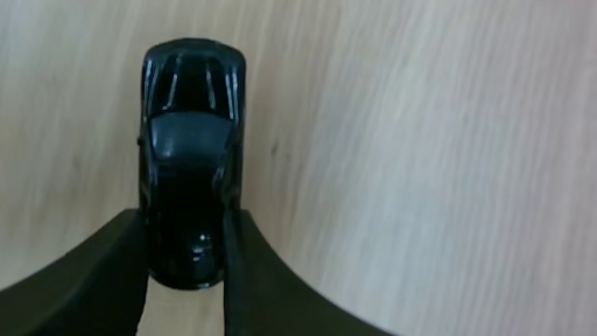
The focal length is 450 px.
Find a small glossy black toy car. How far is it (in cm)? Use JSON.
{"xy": [190, 141], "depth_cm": 11.3}
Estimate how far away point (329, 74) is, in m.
0.151
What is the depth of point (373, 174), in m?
0.150
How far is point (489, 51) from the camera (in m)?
0.151
